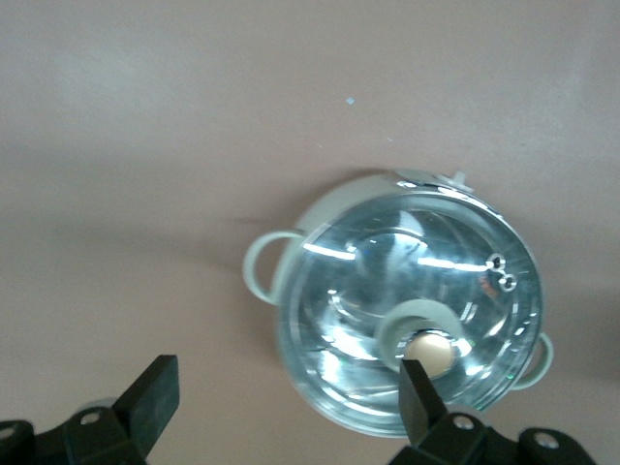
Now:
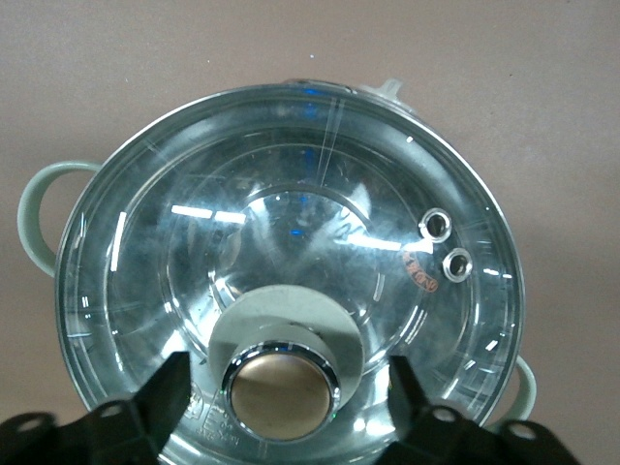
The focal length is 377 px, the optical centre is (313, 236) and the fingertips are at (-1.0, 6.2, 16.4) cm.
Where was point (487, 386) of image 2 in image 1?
[524, 350]
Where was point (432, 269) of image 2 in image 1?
[495, 286]
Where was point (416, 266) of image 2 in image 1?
[486, 285]
